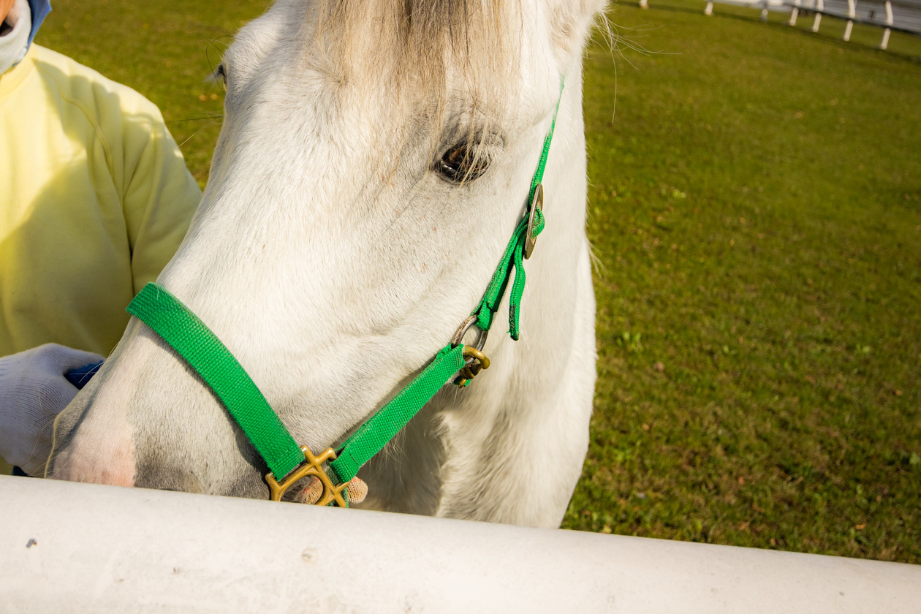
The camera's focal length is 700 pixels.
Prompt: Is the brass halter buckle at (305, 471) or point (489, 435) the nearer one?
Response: That's the brass halter buckle at (305, 471).

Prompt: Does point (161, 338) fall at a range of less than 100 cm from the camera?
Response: yes

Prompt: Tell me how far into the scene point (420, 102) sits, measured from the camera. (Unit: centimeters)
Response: I'd estimate 48.2 cm.

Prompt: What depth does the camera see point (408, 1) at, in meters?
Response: I'd estimate 0.492 m.

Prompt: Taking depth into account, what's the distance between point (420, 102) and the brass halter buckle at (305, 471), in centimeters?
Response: Estimated: 27.4 cm.

